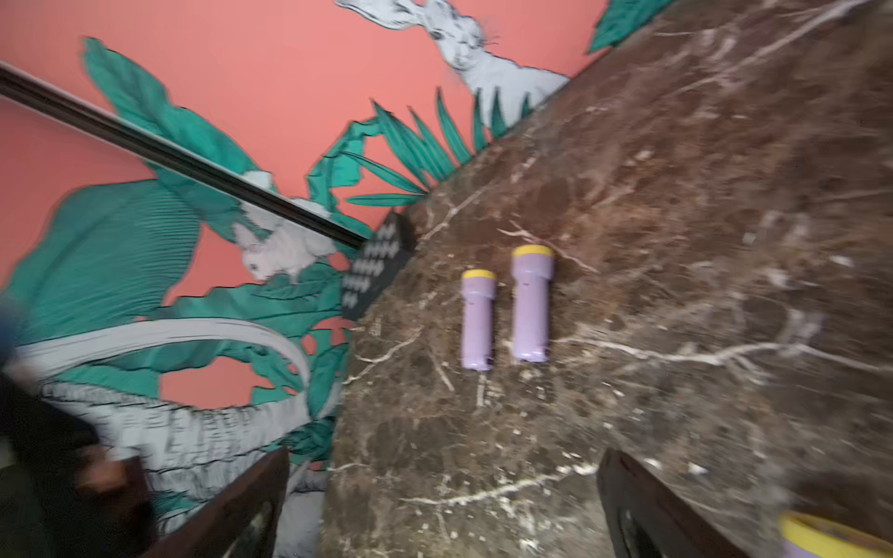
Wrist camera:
Confirm or deny: the purple flashlight located at column 531, row 258 is wider than 5 centimeters.
No.
Estimate the camera's range to the purple flashlight located at column 531, row 258.
35.3 centimeters.
